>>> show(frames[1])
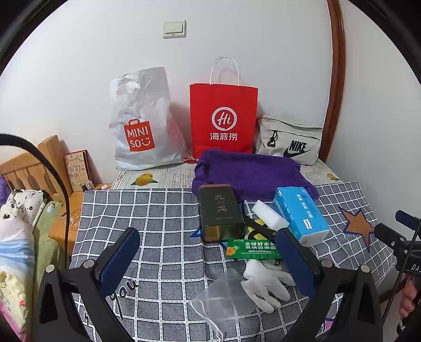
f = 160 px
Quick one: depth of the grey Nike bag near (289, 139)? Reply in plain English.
The depth of the grey Nike bag near (289, 139) is 21.5 inches.
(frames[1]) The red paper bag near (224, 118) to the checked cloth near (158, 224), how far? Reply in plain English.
The red paper bag near (224, 118) and the checked cloth near (158, 224) sit about 15.1 inches from each other.
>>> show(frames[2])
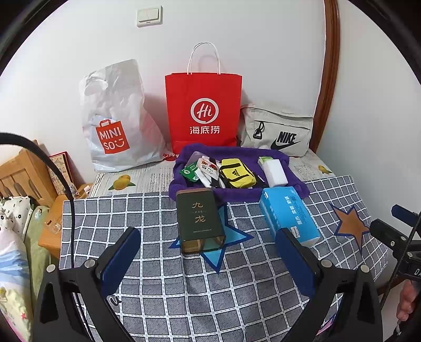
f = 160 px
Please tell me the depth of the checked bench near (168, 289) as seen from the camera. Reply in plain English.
Looking through the camera, the checked bench near (168, 289) is about 9.0 inches away.
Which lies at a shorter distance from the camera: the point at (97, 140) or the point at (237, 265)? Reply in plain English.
Of the point at (237, 265) and the point at (97, 140), the one nearer the lens is the point at (237, 265).
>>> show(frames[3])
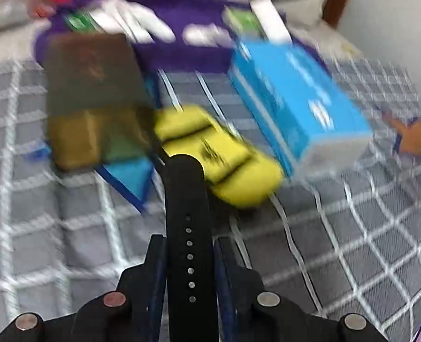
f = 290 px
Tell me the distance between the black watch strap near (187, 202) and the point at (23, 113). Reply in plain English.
Going straight from the black watch strap near (187, 202) to the point at (23, 113) covers 7.9 inches.
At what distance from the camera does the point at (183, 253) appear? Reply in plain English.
The camera sees the point at (183, 253) at a depth of 4.5 inches.
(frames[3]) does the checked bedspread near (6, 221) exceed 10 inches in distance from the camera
No
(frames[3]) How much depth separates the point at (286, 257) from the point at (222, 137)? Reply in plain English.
Along the optical axis, the point at (222, 137) is offset behind the point at (286, 257) by 1.5 inches.
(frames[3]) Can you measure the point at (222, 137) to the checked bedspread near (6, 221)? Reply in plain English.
The 3D distance between the point at (222, 137) and the checked bedspread near (6, 221) comes to 7.2 inches.
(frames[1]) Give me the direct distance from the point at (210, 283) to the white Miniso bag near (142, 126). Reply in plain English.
The point at (210, 283) and the white Miniso bag near (142, 126) are 16.4 inches apart.
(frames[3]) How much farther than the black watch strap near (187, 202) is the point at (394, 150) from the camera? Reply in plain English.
The range offset of the point at (394, 150) beyond the black watch strap near (187, 202) is 7.6 inches.
